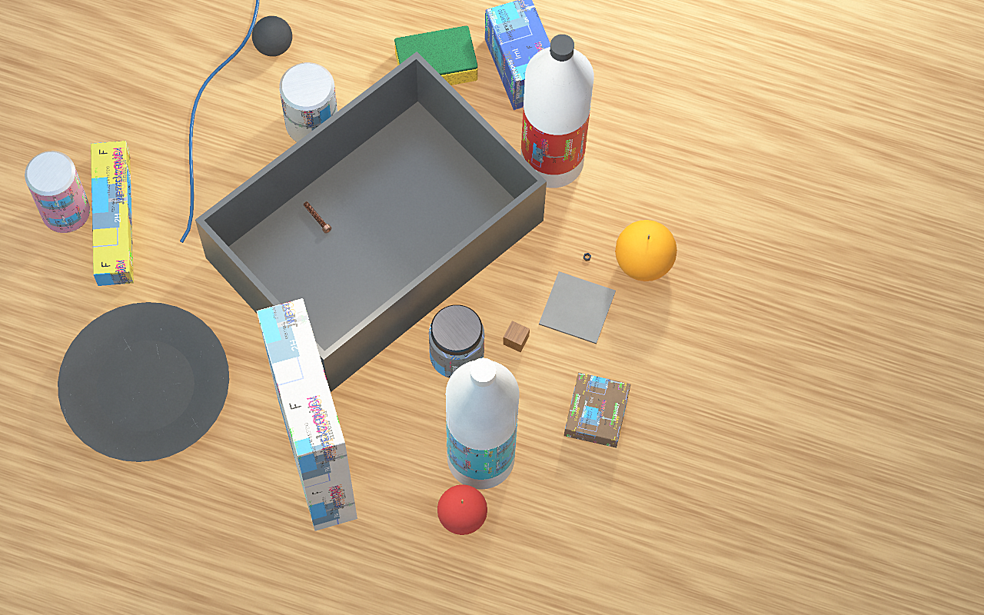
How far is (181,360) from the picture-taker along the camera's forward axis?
2.672 meters

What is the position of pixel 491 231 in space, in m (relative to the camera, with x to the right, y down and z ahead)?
(-0.001, -0.100, 2.643)

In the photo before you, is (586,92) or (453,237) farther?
(453,237)

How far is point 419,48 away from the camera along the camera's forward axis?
2.820 m

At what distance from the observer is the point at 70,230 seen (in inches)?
107.75

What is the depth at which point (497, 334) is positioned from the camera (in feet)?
8.847

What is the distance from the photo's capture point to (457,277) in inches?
105.61

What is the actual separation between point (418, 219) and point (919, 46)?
0.760 metres

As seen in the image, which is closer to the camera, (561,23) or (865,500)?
(865,500)

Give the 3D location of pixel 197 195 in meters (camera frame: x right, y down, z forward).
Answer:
(-0.402, -0.153, 2.771)

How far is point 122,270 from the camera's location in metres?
2.684

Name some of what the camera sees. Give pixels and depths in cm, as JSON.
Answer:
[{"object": "ball", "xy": [271, 36], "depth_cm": 281.0}, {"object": "can", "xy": [307, 98], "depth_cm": 270.7}]

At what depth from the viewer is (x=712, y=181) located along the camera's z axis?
279.0 centimetres

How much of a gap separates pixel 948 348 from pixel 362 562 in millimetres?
827

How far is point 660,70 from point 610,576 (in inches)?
29.12

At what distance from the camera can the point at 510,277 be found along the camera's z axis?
272.9cm

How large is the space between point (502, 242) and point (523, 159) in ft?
0.392
